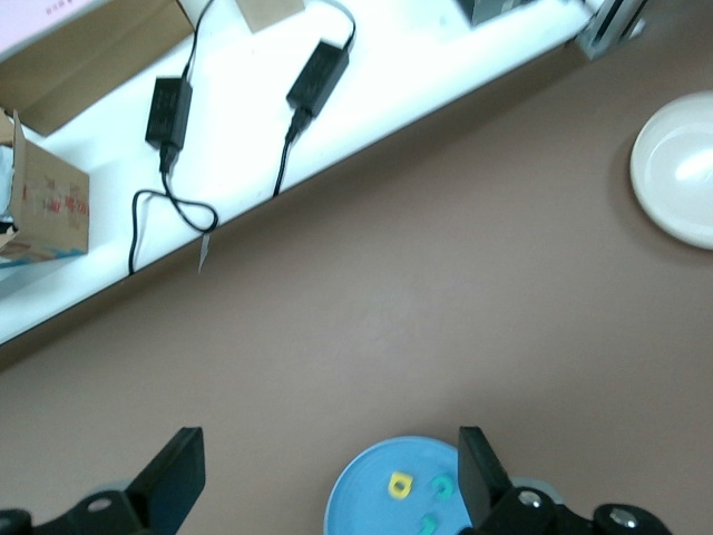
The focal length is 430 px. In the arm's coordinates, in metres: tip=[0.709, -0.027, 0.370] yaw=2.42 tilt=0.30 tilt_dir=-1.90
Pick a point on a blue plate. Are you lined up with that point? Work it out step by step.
Blue plate: pixel (362, 507)
Where the gripper would land: (389, 380)
Error right in the picture ~ -0.035 m
Error up in the picture ~ -0.142 m
Picture right, in the arm's axes = (cos(yaw), sin(yaw)) = (cos(2.42), sin(2.42)) = (-0.751, 0.661)
Picture up, in the arm's axes = (-sin(yaw), cos(yaw)) = (-0.661, -0.751)
Move = error right * picture right + error up * picture up = -0.035 * (-0.751, 0.661) + (-0.142) * (-0.661, -0.751) = (0.120, 0.084) m
Goal = tip + move = (0.709, -0.027) + (0.120, 0.084) = (0.829, 0.057) m
Length of the move = sqrt(0.120**2 + 0.084**2) = 0.146 m
Lined up (within 0.02 m)? 0.146 >= 0.02, so no
